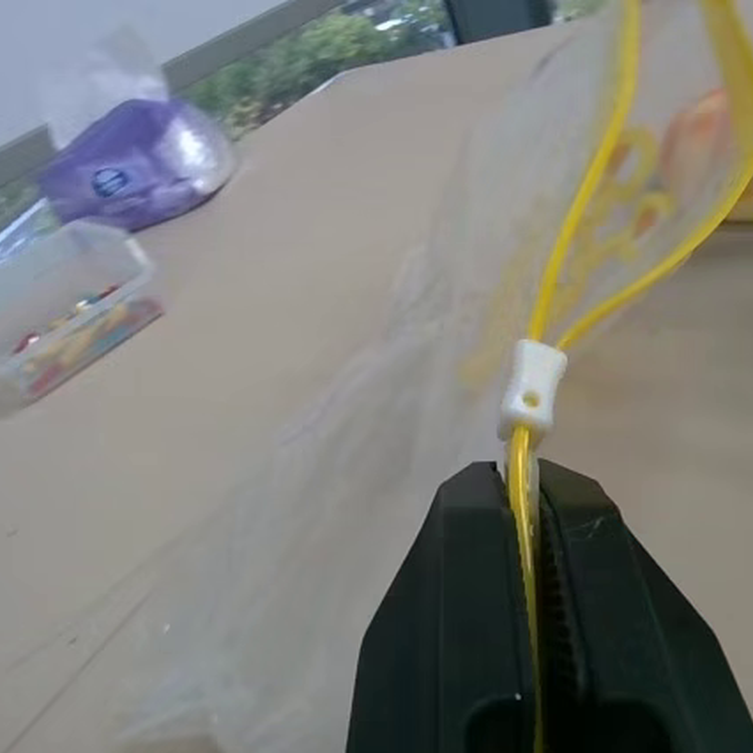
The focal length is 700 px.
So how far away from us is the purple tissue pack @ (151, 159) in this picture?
About 50.9 centimetres
